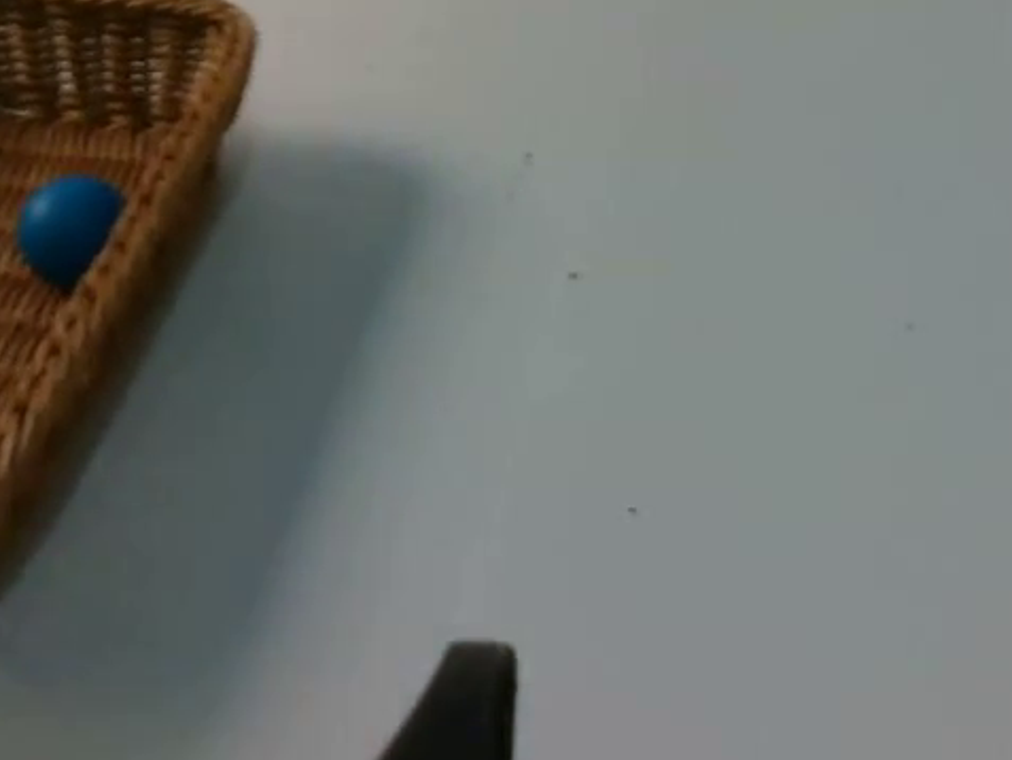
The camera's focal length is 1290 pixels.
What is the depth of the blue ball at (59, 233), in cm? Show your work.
True span: about 4.2 cm
Opposite edges: (38, 275), (88, 176)
Span in the image = sqrt((88 - 38)^2 + (275 - 176)^2) = 111 px
Depth = focal length * true span / span in the image = 1290 * 4.2 / 111 = 48.8 cm
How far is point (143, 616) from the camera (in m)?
0.431
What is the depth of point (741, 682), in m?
0.414
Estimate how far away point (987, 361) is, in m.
0.502
